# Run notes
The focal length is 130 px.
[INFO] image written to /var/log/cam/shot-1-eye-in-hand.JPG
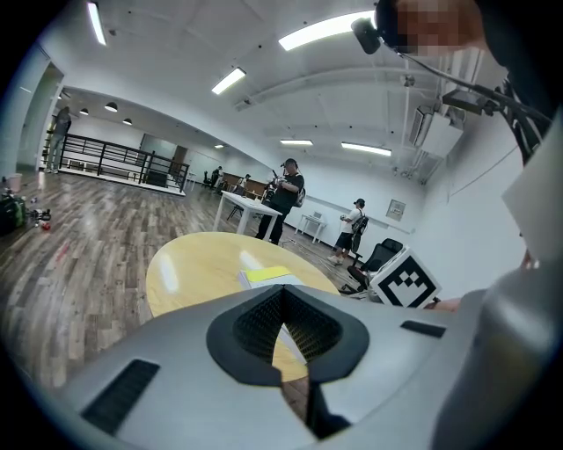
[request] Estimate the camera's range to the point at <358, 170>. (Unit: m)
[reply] 3.99 metres
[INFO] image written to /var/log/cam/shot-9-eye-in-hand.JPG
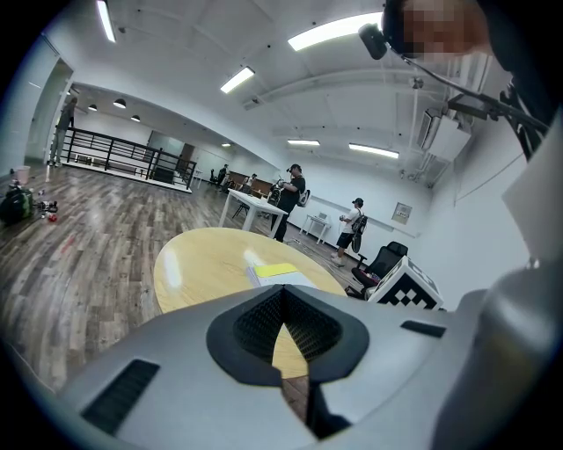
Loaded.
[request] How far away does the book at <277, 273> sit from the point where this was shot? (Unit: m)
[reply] 0.36 metres
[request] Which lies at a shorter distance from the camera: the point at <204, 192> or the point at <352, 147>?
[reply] the point at <352, 147>
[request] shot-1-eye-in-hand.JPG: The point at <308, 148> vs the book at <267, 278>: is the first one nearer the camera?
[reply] no
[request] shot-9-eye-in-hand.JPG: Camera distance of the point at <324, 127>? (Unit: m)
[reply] 3.36 metres
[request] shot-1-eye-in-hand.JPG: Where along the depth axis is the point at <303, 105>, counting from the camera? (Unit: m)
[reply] 2.72 metres
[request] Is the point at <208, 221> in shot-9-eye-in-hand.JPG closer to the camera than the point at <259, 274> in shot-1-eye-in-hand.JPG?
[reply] no
